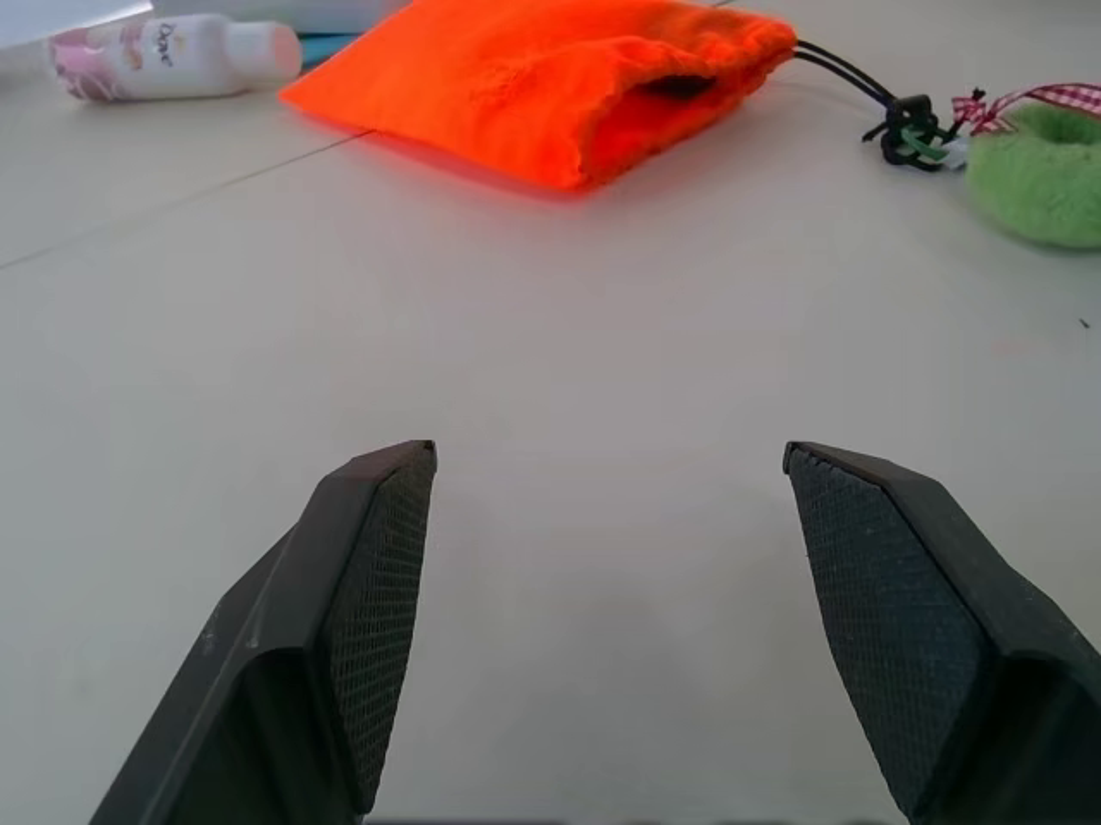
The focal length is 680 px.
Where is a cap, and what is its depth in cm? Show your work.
Pixel: (262, 50)
Edges: (226, 53), (300, 53)
Size in the image = 300 - 226 = 74 px
Actual size: about 3.6 cm
Distance from the camera = focal length * actual size / size in the image = 680 * 3.6 / 74 = 33.1 cm
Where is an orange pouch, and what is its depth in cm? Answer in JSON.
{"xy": [556, 93], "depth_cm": 22.1}
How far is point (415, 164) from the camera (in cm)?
26.9
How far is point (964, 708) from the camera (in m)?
0.061
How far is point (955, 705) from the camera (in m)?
0.062
